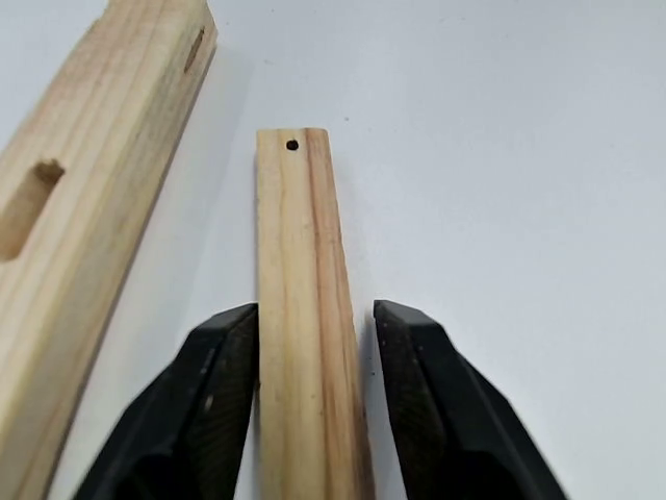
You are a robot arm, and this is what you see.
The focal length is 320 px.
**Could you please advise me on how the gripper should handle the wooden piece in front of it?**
Close both fingers evenly on its long sides and lift it gently, keeping it clear of the other piece of wood.

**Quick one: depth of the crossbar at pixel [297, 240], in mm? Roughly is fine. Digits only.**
97

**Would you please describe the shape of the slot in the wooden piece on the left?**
It is an elongated slot with a rounded end.

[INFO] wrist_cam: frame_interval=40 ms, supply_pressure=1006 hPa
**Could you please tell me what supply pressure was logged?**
1006 hPa

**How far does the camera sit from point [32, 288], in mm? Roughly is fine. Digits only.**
75

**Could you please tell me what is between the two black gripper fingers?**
A wooden bar

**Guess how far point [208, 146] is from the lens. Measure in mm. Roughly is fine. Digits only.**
127

